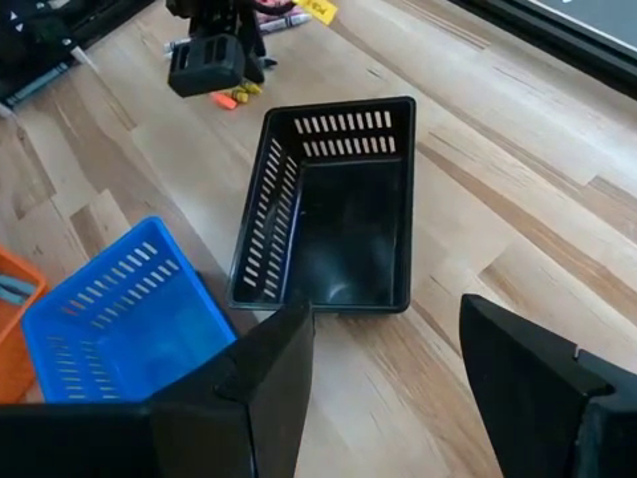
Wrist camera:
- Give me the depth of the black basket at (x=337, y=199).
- 13.4 inches
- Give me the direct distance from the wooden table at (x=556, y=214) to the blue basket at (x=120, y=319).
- 13.1 inches
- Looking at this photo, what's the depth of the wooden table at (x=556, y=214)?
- 11.2 inches
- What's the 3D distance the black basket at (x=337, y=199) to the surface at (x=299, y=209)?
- 1.2 inches
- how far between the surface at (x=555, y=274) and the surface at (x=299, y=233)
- 7.2 inches
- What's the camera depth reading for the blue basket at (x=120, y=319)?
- 13.6 inches
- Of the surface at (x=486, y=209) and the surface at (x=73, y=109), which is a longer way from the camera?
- the surface at (x=73, y=109)
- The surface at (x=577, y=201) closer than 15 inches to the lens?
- yes
